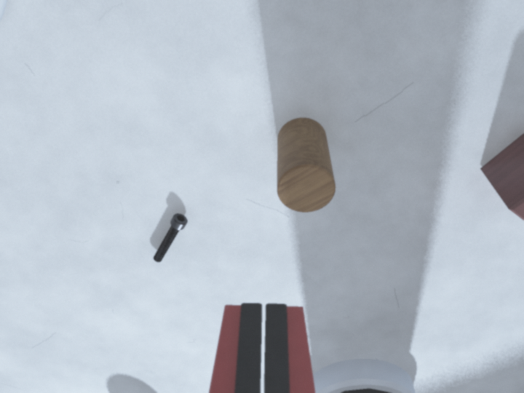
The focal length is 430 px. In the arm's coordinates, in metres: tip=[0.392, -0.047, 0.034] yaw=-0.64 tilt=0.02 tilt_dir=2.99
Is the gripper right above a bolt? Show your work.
Bolt: at (170, 236)
Spot straight below the gripper: (270, 139)
Offset right in the image ≈ -0.059 m
Offset up in the image ≈ -0.064 m
Image right, in the arm's axes = (cos(yaw), sin(yaw)) = (cos(-0.64), sin(-0.64)) = (0.802, -0.597)
Image up, in the arm's axes = (-sin(yaw), cos(yaw)) = (0.597, 0.802)
Move = offset right * image right + offset up * image up = -0.059 * (0.802, -0.597) + (-0.064) * (0.597, 0.802) = (-0.086, -0.016) m
Target = tip + move = (0.392, -0.047) + (-0.086, -0.016) = (0.306, -0.063) m
Distance to move = sqrt((-0.086)^2 + (-0.016)^2) = 0.087 m
Lined up (within 0.02 m)? 0.087 >= 0.02, so no
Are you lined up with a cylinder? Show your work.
Cylinder: at (304, 166)
Spot straight below the gripper: (270, 139)
Offset right in the image ≈ 0.015 m
Offset up in the image ≈ 0.012 m (measured in the arm's xy plane; from this camera angle, the point appears below the landing spot)
Image right, in the arm's axes = (cos(yaw), sin(yaw)) = (cos(-0.64), sin(-0.64)) = (0.802, -0.597)
Image up, in the arm's axes = (-sin(yaw), cos(yaw)) = (0.597, 0.802)
Move = offset right * image right + offset up * image up = 0.015 * (0.802, -0.597) + 0.012 * (0.597, 0.802) = (0.019, 0.001) m
Target = tip + move = (0.392, -0.047) + (0.019, 0.001) = (0.411, -0.046) m
Distance to move = sqrt(0.019^2 + 0.001^2) = 0.019 m
Lined up (within 0.02 m)? 0.019 < 0.02, so yes
